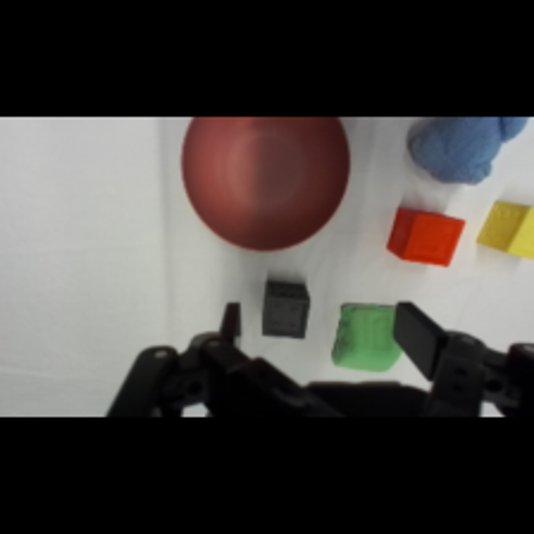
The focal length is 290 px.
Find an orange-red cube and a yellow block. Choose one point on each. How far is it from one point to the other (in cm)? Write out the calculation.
Orange-red cube: pixel (415, 237), depth ~ 33.4 cm
Yellow block: pixel (508, 227), depth ~ 33.9 cm
Offset in the image plane ~ 11.2 cm
Depth offset = 33.9 - 33.4 = 0.5 cm
Total distance = sqrt(offset in the image plane**2 + depth offset**2) = sqrt(11.2**2 + 0.5**2) = 11.2 cm
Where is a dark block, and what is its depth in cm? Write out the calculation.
Location: (287, 311)
Edges: (284, 334), (289, 284)
Size in the image = sqrt((289 - 284)**2 + (334 - 284)**2) = 50 px
Actual size ~ 6.6 cm
Depth = focal length * actual size / size in the image = 290 * 6.6 / 50 = 38.3 cm
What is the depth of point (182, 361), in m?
0.10
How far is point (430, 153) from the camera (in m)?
0.32
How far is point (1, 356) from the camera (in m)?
0.45
